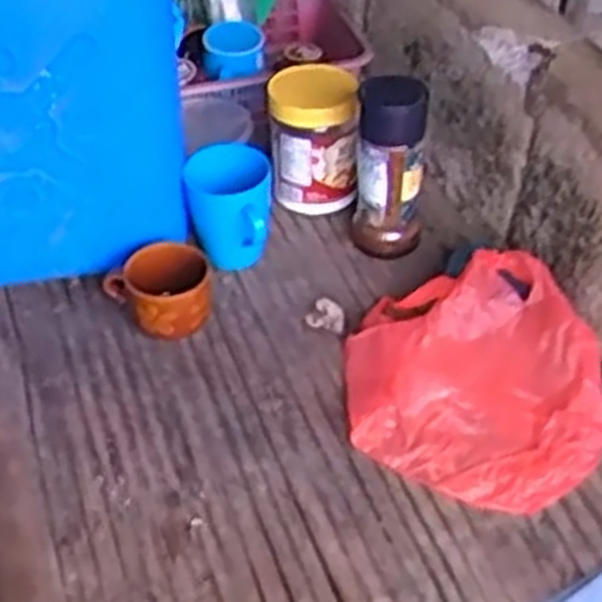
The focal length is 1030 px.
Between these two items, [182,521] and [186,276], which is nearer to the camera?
[182,521]

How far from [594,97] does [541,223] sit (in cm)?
13.6

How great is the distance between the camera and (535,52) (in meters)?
1.025

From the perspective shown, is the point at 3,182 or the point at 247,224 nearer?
the point at 3,182

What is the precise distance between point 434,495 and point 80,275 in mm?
419

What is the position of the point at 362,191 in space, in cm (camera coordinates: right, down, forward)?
(6.3, -11.3, 105.9)

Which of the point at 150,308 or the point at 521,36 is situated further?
the point at 521,36

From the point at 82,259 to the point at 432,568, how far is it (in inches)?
17.17

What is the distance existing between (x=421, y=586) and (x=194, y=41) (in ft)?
2.460

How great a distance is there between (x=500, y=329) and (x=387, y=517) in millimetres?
203

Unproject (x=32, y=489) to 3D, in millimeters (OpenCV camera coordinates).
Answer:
(-221, 155, 854)

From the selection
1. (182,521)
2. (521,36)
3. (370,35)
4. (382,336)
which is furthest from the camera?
(370,35)

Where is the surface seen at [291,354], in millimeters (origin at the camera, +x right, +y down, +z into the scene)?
(-10, 51, 985)

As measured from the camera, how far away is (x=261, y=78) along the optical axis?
1211 millimetres

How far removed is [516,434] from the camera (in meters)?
0.892

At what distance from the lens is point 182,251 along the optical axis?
0.972m

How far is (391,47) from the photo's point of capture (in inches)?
48.21

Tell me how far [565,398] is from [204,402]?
32.0 centimetres

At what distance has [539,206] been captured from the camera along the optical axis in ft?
3.350

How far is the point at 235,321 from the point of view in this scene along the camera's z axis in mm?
1023

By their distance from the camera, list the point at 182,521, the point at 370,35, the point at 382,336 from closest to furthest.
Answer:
1. the point at 182,521
2. the point at 382,336
3. the point at 370,35

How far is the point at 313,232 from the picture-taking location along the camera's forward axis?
112.0cm

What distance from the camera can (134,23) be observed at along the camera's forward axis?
2.904 feet
